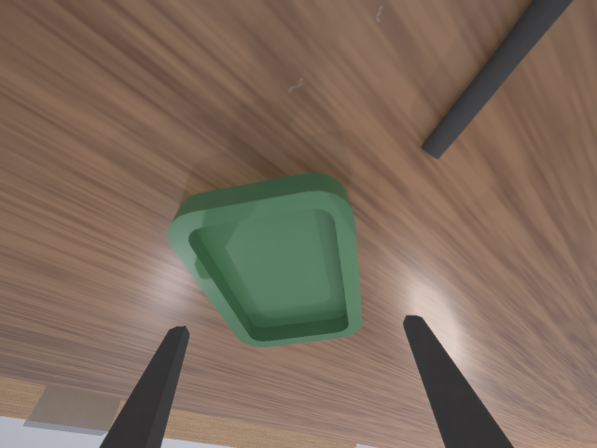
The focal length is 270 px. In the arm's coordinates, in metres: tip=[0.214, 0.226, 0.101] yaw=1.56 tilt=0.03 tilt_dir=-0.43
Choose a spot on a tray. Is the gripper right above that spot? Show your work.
Tray: at (275, 258)
Where the gripper would land: (295, 281)
Error right in the picture: about -0.008 m
Error up in the picture: about 0.017 m
Picture right, in the arm's axes = (cos(yaw), sin(yaw)) = (cos(1.56), sin(1.56)) = (0.011, 1.000)
Picture up, in the arm's axes = (-sin(yaw), cos(yaw)) = (-1.000, 0.011)
Move = error right * picture right + error up * picture up = -0.008 * (0.011, 1.000) + 0.017 * (-1.000, 0.011) = (-0.017, -0.008) m
Target = tip + move = (0.214, 0.226) + (-0.017, -0.008) = (0.197, 0.218) m
Length of the move = sqrt((-0.017)^2 + (-0.008)^2) = 0.019 m
Lined up (within 0.02 m)? 0.019 < 0.02, so yes
